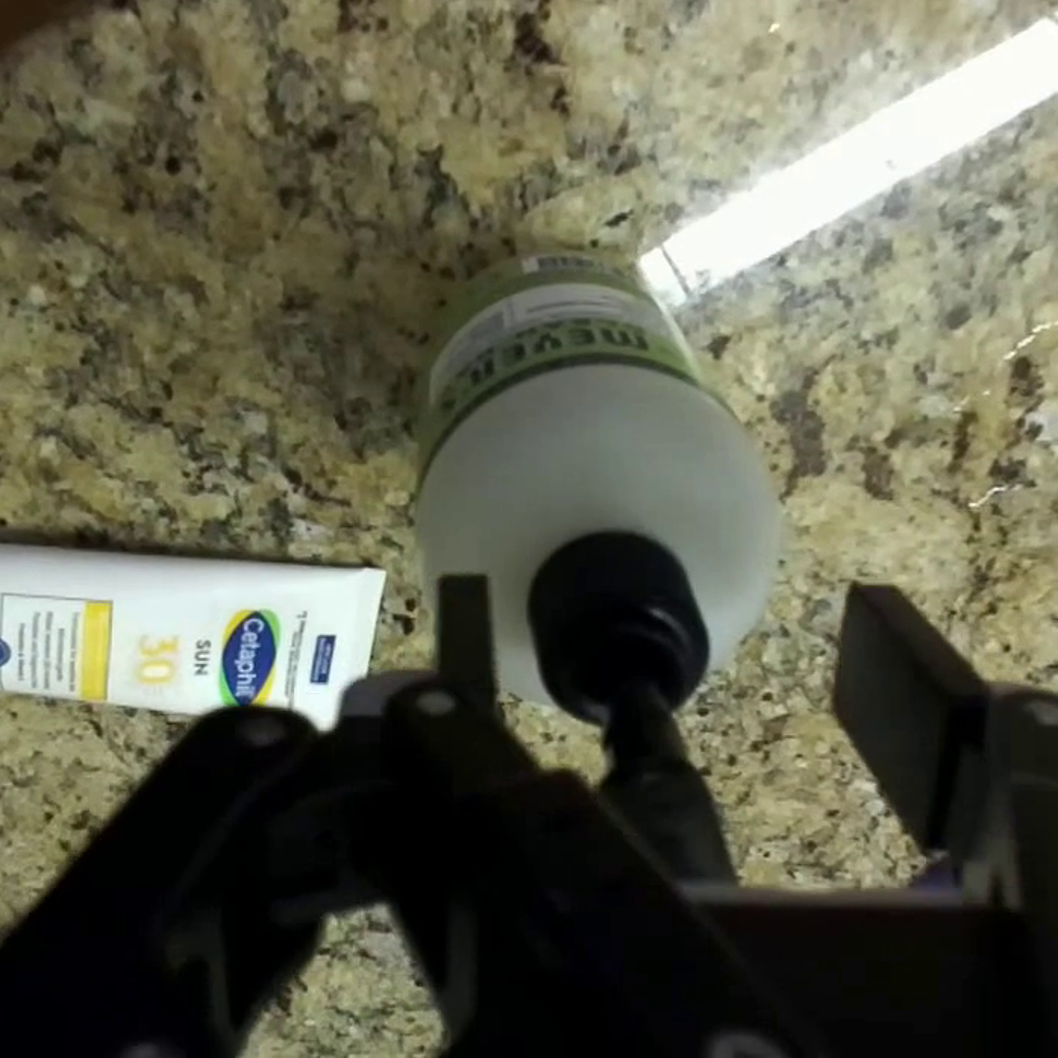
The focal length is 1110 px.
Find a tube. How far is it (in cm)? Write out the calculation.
Location: (178, 635)
Edges: (72, 698), (82, 552)
Span in pixels = √((82 - 72)² + (698 - 552)²) = 146 px
Actual span ≈ 4.4 cm
Depth = focal length · actual span / span in pixels = 1110 · 4.4 / 146 = 33.5 cm
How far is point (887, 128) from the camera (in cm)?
27.8
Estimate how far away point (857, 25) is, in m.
0.27
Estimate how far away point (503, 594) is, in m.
0.18
